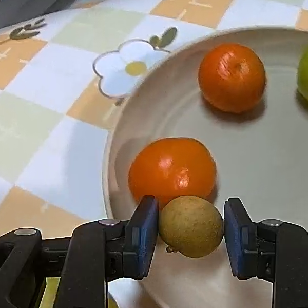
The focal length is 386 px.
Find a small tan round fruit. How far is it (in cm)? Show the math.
Pixel: (192, 226)
Edge pixels: (191, 195), (191, 258)
Apparent span = 258 - 195 = 63 px
Actual span: about 2.4 cm
Depth = focal length * actual span / apparent span = 386 * 2.4 / 63 = 14.7 cm
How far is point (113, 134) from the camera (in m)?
0.191
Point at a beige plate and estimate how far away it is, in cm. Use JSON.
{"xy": [244, 291], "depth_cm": 16.8}
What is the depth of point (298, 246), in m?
0.091
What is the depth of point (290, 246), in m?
0.091
